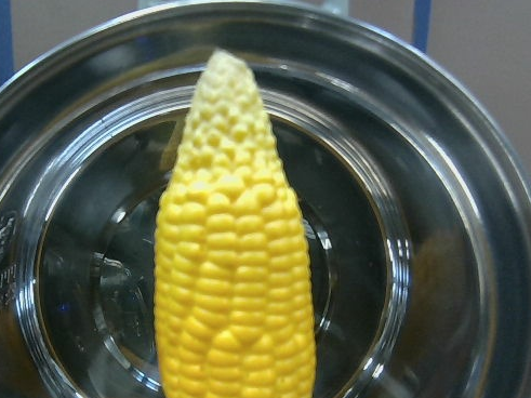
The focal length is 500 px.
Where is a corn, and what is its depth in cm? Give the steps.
Pixel: (233, 284)
Edge pixels: (156, 287), (309, 281)
Size in the image = √((309 - 156)² + (287 - 281)²) = 153 px
Real size ≈ 4.3 cm
Distance from the camera = focal length × real size / size in the image = 500 × 4.3 / 153 = 14.1 cm
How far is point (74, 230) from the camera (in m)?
0.26
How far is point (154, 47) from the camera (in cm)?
16.6
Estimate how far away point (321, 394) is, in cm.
28.3
